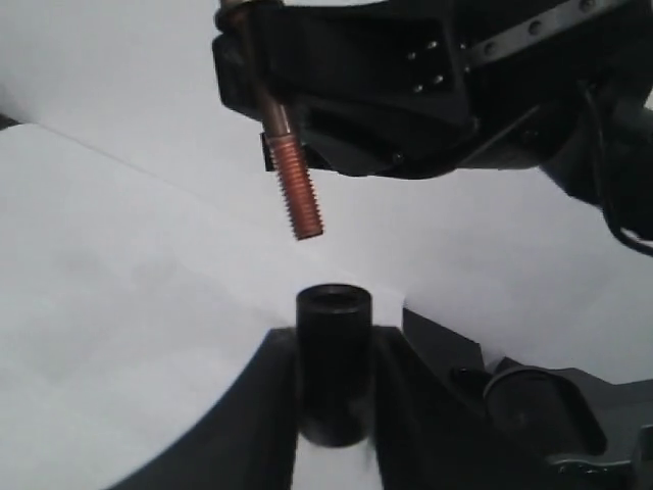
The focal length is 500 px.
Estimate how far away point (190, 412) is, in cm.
41.7
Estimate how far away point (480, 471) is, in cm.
6.3
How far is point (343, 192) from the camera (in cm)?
62.3
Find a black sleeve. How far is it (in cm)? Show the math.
Location: (334, 378)
Edge pixels: (333, 284), (336, 447)
Span in the image = √((336 - 333)² + (447 - 284)²) = 163 px
Real span ≈ 3.5 cm
Depth = focal length · real span / span in the image = 500 · 3.5 / 163 = 10.7 cm
